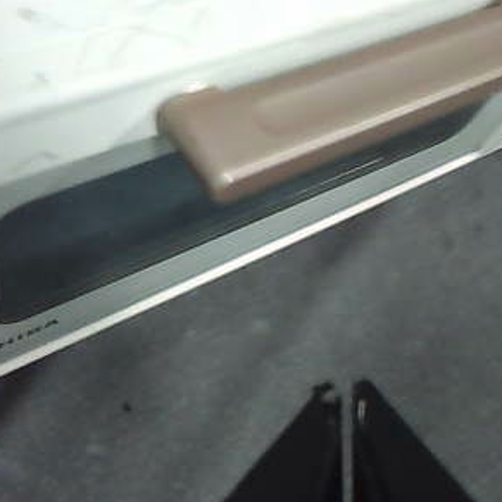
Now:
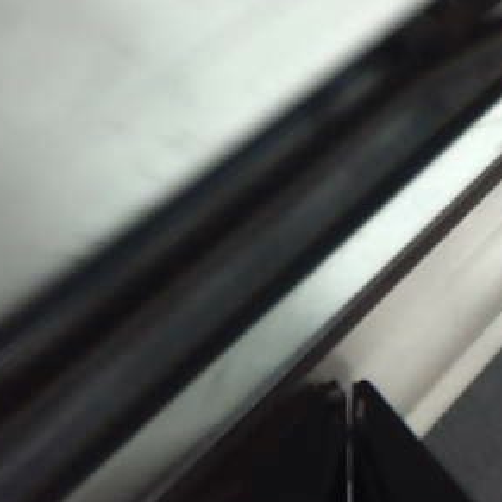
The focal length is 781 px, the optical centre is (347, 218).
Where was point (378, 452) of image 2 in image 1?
on the gripper
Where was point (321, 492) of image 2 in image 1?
on the gripper
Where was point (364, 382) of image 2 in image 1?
on the gripper
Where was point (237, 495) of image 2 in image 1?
on the gripper
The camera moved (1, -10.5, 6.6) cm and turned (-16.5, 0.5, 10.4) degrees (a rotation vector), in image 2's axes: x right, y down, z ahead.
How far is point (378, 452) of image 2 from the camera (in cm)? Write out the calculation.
Match in image 1: it moves with the camera, so can't triangulate
Depth by eye ~ 9.5 cm
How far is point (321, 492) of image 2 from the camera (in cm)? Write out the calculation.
Match in image 1: it moves with the camera, so can't triangulate
Depth by eye ~ 8.8 cm
